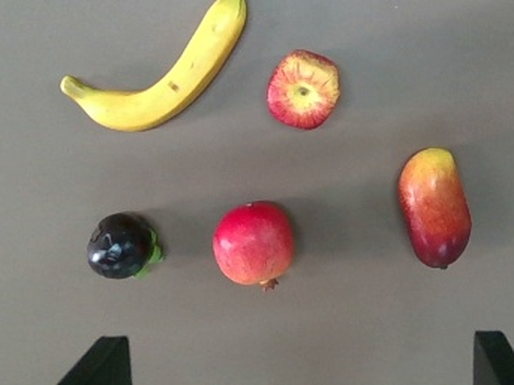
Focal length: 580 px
hand-frame displacement to the banana at (123, 111)	left: 8 in, up: 2 in, forward: 15 in
